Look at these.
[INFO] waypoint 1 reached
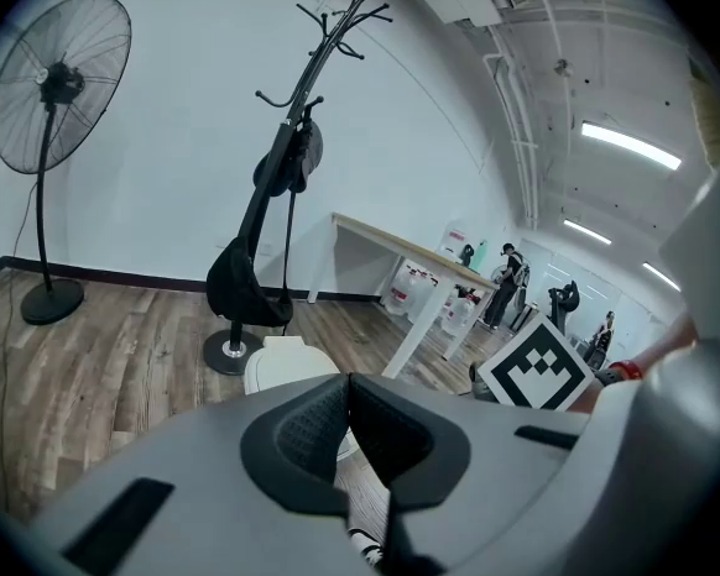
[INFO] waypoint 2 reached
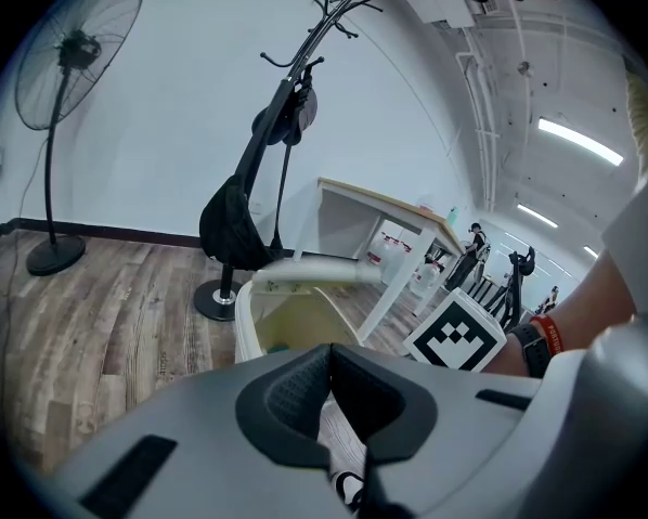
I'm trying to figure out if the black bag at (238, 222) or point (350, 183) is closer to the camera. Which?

The black bag at (238, 222)

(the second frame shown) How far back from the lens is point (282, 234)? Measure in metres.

1.4 meters

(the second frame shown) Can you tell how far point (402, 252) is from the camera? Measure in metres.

2.0 meters

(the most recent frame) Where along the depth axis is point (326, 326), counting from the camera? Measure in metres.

0.4 meters

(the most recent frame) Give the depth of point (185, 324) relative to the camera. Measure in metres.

0.6 meters

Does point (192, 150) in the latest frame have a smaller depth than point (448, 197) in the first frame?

Yes

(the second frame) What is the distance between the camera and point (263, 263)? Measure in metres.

0.6 meters

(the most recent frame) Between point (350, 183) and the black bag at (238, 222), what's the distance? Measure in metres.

1.3 meters

